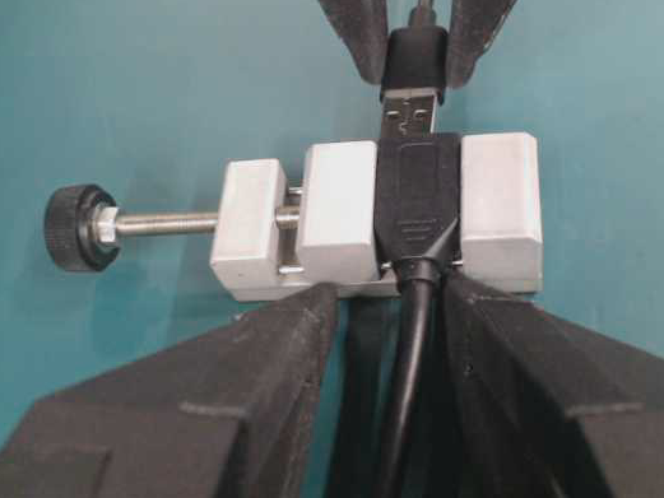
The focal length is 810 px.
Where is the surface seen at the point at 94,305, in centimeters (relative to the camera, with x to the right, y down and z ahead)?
(-5.3, 1.3, 18.4)

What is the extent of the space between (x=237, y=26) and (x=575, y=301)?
0.116m

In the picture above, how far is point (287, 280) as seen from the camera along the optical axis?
16.4 centimetres

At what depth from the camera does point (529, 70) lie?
190 millimetres

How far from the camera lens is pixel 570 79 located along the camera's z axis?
18.6 cm

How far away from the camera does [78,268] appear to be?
172 mm

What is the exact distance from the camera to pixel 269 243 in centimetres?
15.8

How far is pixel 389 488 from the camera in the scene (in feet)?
0.508

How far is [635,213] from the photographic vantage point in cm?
16.6

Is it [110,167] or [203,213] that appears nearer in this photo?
[203,213]

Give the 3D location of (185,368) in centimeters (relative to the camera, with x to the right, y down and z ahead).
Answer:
(-1.7, 1.4, 9.4)

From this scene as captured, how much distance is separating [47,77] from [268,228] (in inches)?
3.96

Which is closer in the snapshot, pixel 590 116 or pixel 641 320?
pixel 641 320

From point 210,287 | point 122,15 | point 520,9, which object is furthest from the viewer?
point 122,15

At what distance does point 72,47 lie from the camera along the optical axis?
22.6cm

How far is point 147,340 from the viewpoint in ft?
0.578

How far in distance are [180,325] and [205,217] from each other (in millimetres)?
25

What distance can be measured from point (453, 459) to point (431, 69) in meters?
0.081

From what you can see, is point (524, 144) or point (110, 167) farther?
point (110, 167)

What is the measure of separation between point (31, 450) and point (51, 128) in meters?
0.156

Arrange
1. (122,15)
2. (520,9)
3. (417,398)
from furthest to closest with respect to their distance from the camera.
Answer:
(122,15), (520,9), (417,398)

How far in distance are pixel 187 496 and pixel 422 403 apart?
9.3 cm

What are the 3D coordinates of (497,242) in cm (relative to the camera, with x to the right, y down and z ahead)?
(2.9, -0.1, 14.4)
